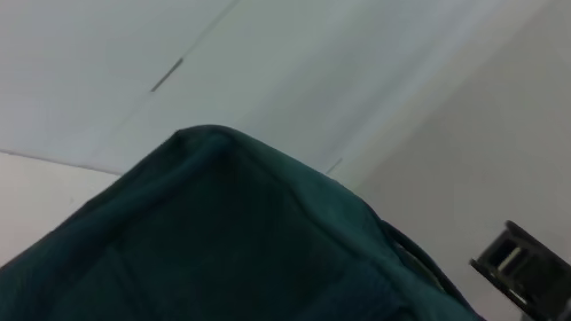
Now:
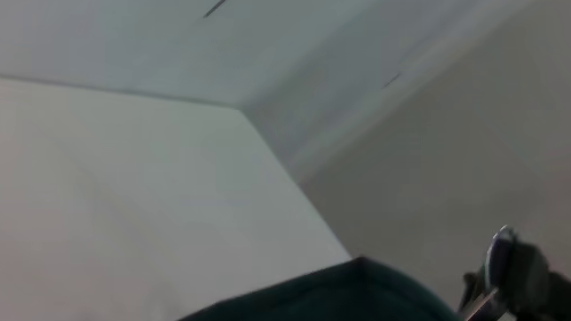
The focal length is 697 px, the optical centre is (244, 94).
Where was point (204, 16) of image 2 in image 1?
[151, 91]
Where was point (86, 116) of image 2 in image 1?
[49, 184]
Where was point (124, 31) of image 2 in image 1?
[81, 103]
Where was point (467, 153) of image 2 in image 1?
[414, 236]
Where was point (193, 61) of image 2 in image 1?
[143, 136]
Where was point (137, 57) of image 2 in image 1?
[92, 131]
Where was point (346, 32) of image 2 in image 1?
[282, 113]
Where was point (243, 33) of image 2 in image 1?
[187, 110]
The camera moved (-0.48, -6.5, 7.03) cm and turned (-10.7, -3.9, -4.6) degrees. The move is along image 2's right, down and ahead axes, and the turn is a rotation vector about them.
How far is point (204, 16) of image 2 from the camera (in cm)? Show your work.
In image 1: (151, 91)
Lens distortion: small
Corrected for the turn = (151, 91) rotated by (10.7, 3.9, 4.6) degrees = (204, -46)
Disparity in y = -46 − 16 = -62 px
Pixels from centre = -46 − 94 = -140 px
Depth = (focal length × move down − pixels from centre × move ahead) ÷ disparity = (697 × (-6.5) − (-140) × 7.03) ÷ (-62) = (-4530.5 − (-984.2)) ÷ (-62) = -3546.3 ÷ (-62) = 57.2 cm
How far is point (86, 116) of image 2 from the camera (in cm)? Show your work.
In image 1: (49, 184)
Lens distortion: small
Corrected for the turn = (49, 184) rotated by (10.7, 3.9, 4.6) degrees = (99, 39)
Disparity in y = 39 − 116 = -77 px
Pixels from centre = 39 − 94 = -55 px
Depth = (focal length × move down − pixels from centre × move ahead) ÷ disparity = (697 × (-6.5) − (-55) × 7.03) ÷ (-77) = (-4530.5 − (-386.65)) ÷ (-77) = -4143.85 ÷ (-77) = 53.8 cm
